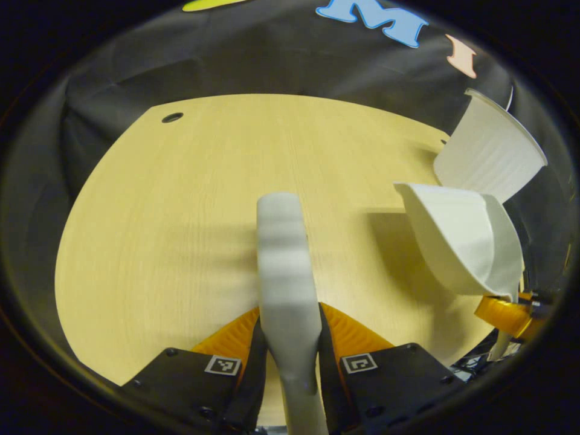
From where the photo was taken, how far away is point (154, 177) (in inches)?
10.45

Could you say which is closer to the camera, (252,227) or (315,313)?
(315,313)

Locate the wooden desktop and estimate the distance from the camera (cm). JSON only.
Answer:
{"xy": [174, 211], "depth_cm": 23.9}

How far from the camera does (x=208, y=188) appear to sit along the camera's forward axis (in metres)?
0.266

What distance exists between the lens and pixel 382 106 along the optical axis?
0.462 metres

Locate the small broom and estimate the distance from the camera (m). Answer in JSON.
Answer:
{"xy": [283, 254], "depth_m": 0.126}

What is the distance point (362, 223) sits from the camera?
0.254 meters

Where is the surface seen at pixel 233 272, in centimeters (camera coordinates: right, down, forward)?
(-6.3, 7.0, 20.0)

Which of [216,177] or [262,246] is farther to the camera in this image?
[216,177]

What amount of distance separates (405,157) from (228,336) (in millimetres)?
462

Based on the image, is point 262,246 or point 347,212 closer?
point 262,246

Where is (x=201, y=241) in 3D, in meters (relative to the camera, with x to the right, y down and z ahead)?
(-0.111, 0.034, 0.221)

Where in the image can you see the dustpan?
[458, 241]

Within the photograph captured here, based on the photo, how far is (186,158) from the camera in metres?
0.295

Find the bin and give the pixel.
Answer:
(489,157)

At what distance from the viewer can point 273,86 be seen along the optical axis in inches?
15.78

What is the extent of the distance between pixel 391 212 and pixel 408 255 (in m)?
0.080

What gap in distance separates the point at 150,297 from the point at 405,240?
0.353 metres

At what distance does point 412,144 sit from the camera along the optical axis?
396 mm

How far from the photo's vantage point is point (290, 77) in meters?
0.376

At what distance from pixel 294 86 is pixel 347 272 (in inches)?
20.41
